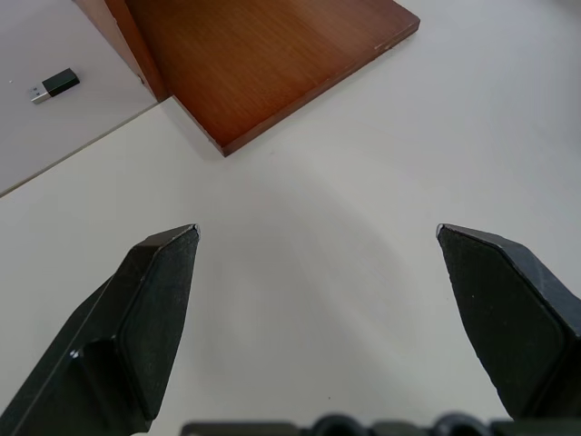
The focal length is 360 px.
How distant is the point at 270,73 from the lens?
23.2 centimetres

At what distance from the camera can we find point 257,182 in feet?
0.680

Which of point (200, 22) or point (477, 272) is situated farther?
point (200, 22)

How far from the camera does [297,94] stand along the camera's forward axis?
22.3 centimetres

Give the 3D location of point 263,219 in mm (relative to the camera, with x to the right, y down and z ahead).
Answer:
(-14, 0, 195)

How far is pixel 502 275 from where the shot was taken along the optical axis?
73mm

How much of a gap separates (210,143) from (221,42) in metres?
0.081

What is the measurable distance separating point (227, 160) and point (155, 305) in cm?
15.6

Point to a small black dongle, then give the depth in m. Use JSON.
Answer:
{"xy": [54, 85], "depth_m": 0.255}

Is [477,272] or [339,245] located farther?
[339,245]

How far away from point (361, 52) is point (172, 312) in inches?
8.42

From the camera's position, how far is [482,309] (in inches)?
3.17

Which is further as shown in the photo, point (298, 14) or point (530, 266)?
point (298, 14)

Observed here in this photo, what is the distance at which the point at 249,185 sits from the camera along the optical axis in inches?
8.14

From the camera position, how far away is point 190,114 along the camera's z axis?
0.748 feet

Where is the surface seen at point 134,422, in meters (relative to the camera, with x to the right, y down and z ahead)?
(-0.030, 0.039, 0.068)

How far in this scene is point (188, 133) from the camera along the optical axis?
0.751 feet

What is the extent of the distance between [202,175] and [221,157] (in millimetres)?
16
